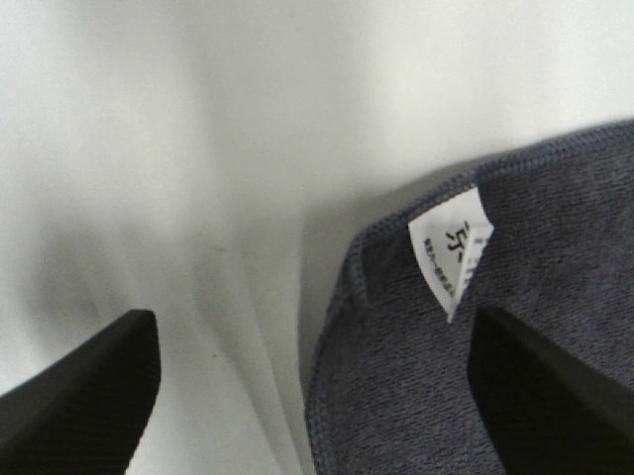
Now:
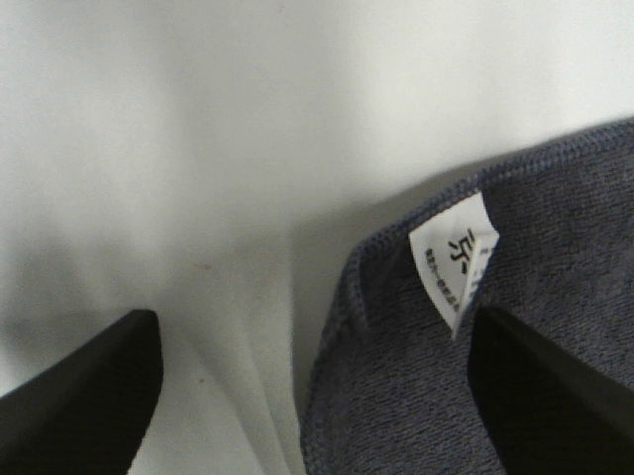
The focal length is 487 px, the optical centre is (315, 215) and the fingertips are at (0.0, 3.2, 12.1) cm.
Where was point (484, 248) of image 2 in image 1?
[478, 238]
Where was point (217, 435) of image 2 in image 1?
[228, 408]
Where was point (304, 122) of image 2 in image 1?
[313, 117]
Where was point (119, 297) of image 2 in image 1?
[142, 277]
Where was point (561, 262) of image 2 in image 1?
[553, 255]
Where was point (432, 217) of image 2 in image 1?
[430, 208]
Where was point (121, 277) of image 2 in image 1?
[145, 259]
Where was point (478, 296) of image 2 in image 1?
[474, 285]
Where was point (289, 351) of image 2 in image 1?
[296, 332]
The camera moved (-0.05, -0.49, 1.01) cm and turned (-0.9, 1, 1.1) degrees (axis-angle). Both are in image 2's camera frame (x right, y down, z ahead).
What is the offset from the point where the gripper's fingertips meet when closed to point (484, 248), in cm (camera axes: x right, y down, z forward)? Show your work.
Match in image 1: (478, 238)
Lens distortion: small
Without the rotation = (478, 238) rotated by (0.9, -1, -1.1) degrees = (469, 227)
Parallax in y = 227 - 248 = -21 px
Pixels from centre = 227 - 215 = 12 px
Depth = (focal length * move down - pixels from centre * move ahead) / parallax = (487 * (-0.49) - 12 * 1.01) / (-21) = (-238.63 - 12.12) / (-21) = -250.75 / (-21) = 11.9 cm
Right of the camera = (x - centre x) * depth / focal length = (484 - 315) * 11.9 / 487 = 4.1 cm
Down from the camera = (y - centre y) * depth / focal length = (248 - 215) * 11.9 / 487 = 0.8 cm
From the fingertips = (right, down, depth) - fingertips = (4.1, 0.8, 11.9) - (0.0, 3.2, 12.1) = (4.1, -2.4, -0.2) cm
Is that point where the fingertips would close? no
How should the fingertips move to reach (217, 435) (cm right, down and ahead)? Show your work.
Match in image 1: (228, 408)
Lens distortion: small
Without the rotation = (228, 408) rotated by (0.9, -1, -1.1) degrees = (223, 402)
Parallax in y = 402 - 435 = -33 px
Pixels from centre = 402 - 215 = 187 px
Depth = (focal length * move down - pixels from centre * move ahead) / parallax = (487 * (-0.49) - 187 * 1.01) / (-33) = (-238.63 - 188.87) / (-33) = -427.5 / (-33) = 13.0 cm
Right of the camera = (x - centre x) * depth / focal length = (217 - 315) * 13.0 / 487 = -2.6 cm
Down from the camera = (y - centre y) * depth / focal length = (435 - 215) * 13.0 / 487 = 5.9 cm
From the fingertips = (right, down, depth) - fingertips = (-2.6, 5.9, 13.0) - (0.0, 3.2, 12.1) = (-2.6, 2.7, 0.9) cm
Is that point where the fingertips would close? no
